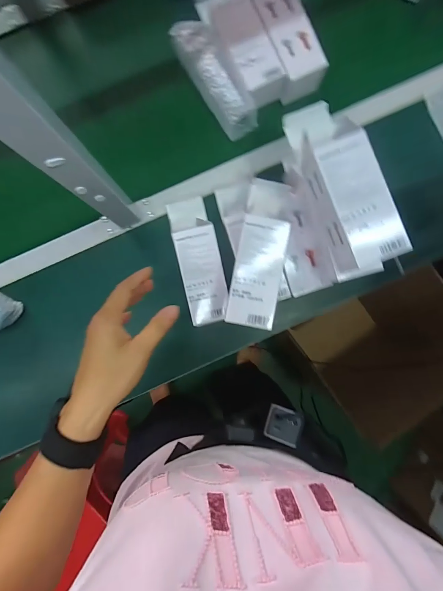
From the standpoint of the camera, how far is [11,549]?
0.27 metres

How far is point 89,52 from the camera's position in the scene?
0.68 m

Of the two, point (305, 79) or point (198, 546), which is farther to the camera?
point (305, 79)

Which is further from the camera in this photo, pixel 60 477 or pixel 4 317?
pixel 4 317

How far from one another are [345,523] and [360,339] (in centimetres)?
114.1

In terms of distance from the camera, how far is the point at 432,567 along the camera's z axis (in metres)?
0.19

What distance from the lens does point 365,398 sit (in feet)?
4.03

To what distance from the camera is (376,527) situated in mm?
206

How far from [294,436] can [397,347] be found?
2.866ft

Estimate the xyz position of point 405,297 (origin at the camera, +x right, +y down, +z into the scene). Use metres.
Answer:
(0.631, 0.007, 1.077)

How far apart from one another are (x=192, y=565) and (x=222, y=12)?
2.462 ft

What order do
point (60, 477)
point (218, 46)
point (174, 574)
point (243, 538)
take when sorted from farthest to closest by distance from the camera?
1. point (218, 46)
2. point (60, 477)
3. point (243, 538)
4. point (174, 574)

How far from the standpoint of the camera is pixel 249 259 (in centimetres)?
46.4

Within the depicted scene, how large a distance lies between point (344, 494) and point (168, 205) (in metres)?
0.52

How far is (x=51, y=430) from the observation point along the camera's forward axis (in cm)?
28.8

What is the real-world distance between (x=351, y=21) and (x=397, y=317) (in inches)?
34.41

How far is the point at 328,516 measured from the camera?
207mm

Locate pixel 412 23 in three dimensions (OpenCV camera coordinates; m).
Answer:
(0.371, -0.529, 0.608)

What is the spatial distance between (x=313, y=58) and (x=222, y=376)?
112.3 centimetres

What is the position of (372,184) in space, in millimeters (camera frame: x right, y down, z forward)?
(190, -140, 394)

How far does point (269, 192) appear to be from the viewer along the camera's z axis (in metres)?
0.53

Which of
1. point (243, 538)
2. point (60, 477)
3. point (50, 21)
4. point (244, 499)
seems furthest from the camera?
point (50, 21)

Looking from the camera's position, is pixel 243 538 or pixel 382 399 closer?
pixel 243 538
